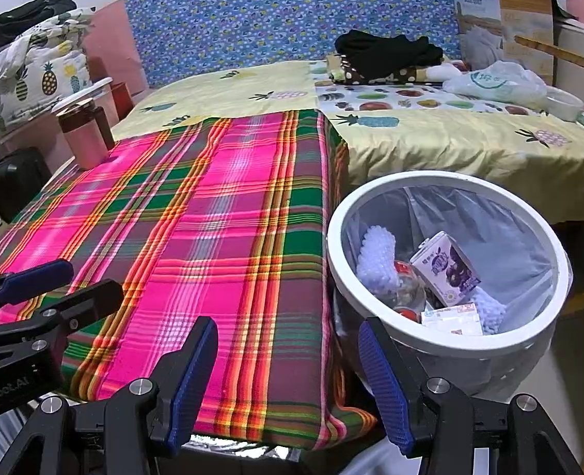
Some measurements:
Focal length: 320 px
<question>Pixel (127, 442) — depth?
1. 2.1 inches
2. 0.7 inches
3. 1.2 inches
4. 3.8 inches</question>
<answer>1.</answer>
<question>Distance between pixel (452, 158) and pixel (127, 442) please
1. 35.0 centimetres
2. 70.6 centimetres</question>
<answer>2.</answer>
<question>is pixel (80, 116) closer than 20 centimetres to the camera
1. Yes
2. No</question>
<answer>2.</answer>
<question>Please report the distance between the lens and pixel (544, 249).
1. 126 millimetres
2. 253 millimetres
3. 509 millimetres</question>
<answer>2.</answer>
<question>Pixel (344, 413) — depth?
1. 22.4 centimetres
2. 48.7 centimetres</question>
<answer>1.</answer>
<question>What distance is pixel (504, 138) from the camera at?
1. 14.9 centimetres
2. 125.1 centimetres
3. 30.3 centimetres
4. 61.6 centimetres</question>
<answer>4.</answer>
